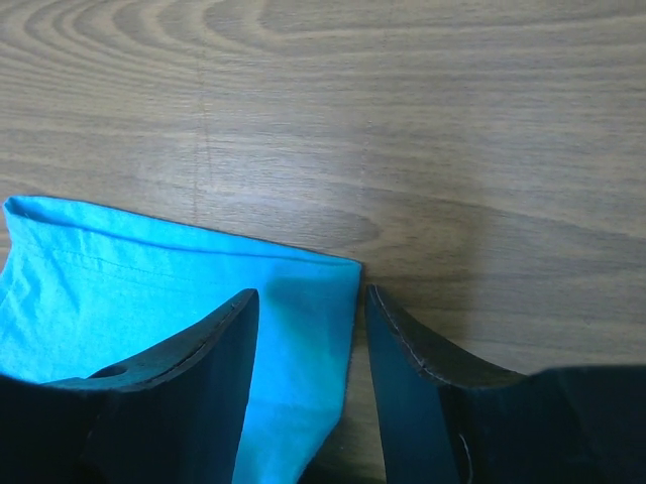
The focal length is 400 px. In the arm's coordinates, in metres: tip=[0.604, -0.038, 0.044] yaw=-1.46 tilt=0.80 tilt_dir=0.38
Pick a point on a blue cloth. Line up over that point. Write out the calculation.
Blue cloth: at (102, 282)
Going straight down, the gripper lands at: (316, 292)
Offset right in the picture ≈ -0.104 m
Offset up in the picture ≈ -0.001 m
Picture right, in the arm's axes = (cos(yaw), sin(yaw)) = (cos(-1.46), sin(-1.46)) = (0.111, -0.994)
Picture up, in the arm's axes = (-sin(yaw), cos(yaw)) = (0.994, 0.111)
Move = offset right × picture right + offset up × picture up = -0.104 × (0.111, -0.994) + (-0.001) × (0.994, 0.111) = (-0.013, 0.103) m
New position = tip + move = (0.604, -0.038) + (-0.013, 0.103) = (0.591, 0.065) m
Distance to move = √((-0.013)² + 0.103²) = 0.104 m
Lined up already (within 0.02 m)? 0.104 ≥ 0.02, so no
